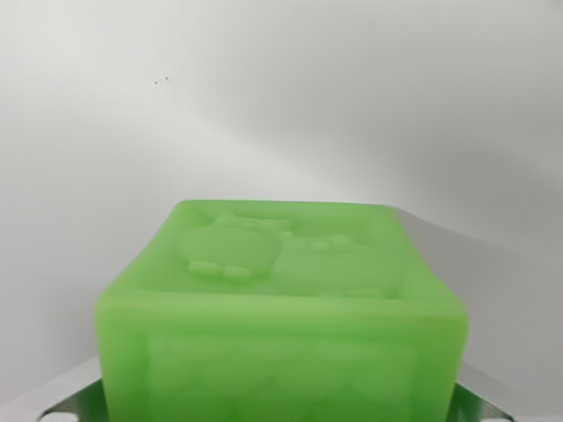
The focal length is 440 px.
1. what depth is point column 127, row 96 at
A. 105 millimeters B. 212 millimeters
A. 105 millimeters
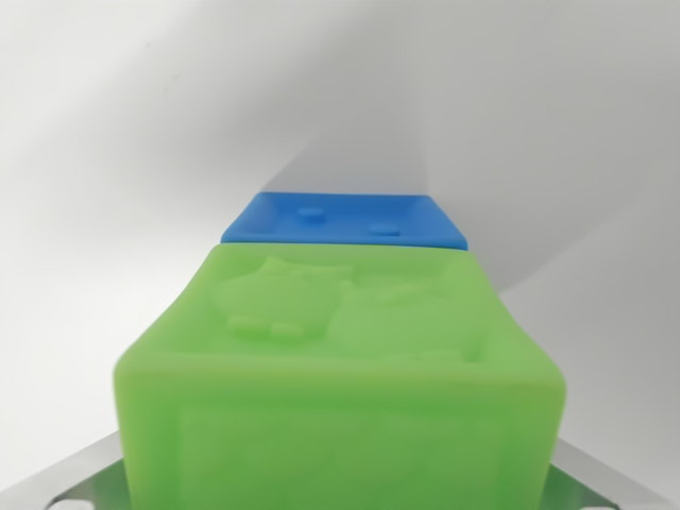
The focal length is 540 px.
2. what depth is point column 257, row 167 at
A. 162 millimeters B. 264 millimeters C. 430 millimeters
A. 162 millimeters
